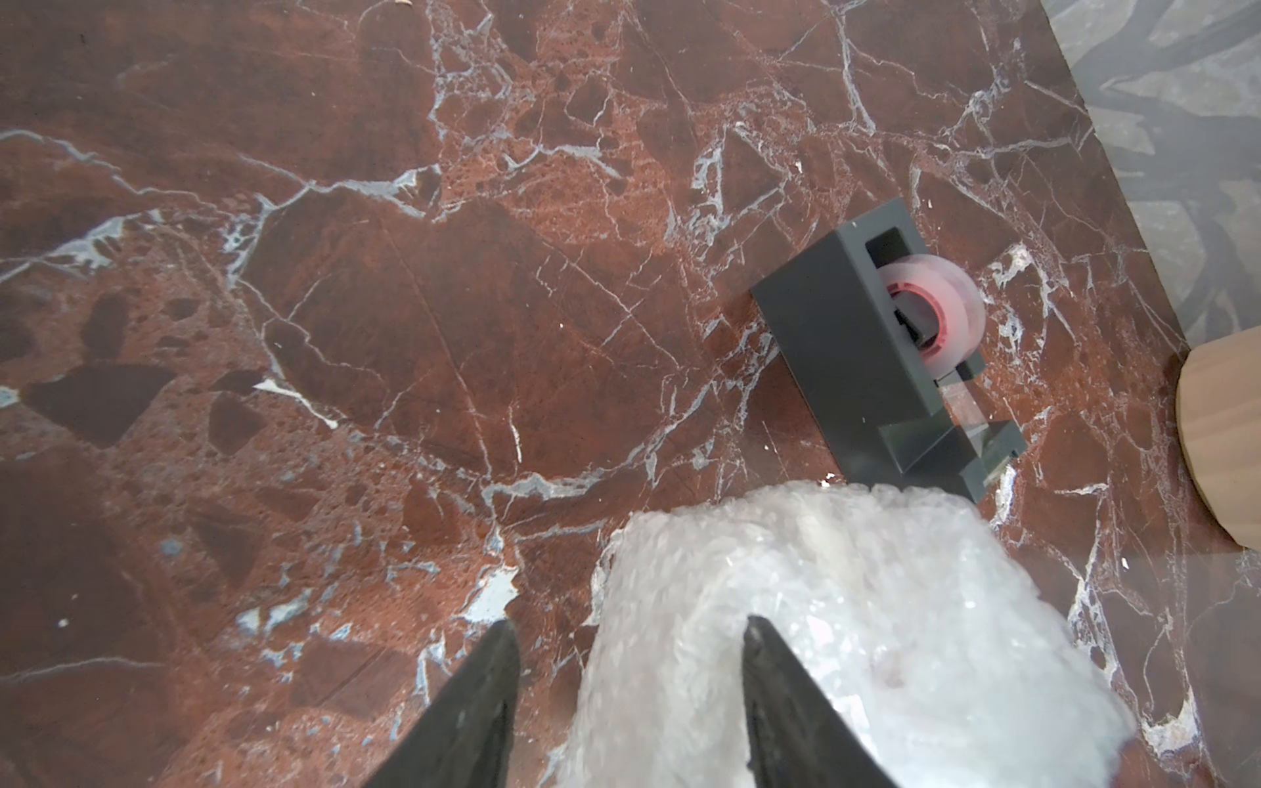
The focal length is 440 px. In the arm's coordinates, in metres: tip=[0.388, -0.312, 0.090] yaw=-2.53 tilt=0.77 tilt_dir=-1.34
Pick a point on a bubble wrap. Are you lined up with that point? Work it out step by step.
Bubble wrap: pixel (921, 630)
Where the gripper would land if lowered straight down: (557, 584)
Offset right in the image ≈ 0.064 m
Offset up in the image ≈ 0.000 m
Image right, in the arm's axes = (cos(yaw), sin(yaw)) = (cos(-2.53), sin(-2.53)) = (-0.819, -0.574)
Image up, in the arm's axes = (-sin(yaw), cos(yaw)) = (0.574, -0.819)
Move = offset right · image right + offset up · image up = 0.064 · (-0.819, -0.574) + 0.000 · (0.574, -0.819) = (-0.052, -0.037) m
Target = tip + move = (0.388, -0.312) + (-0.052, -0.037) = (0.336, -0.349) m
Length of the move = √((-0.052)² + (-0.037)²) = 0.064 m
Lined up (within 0.02 m)? 0.064 ≥ 0.02, so no
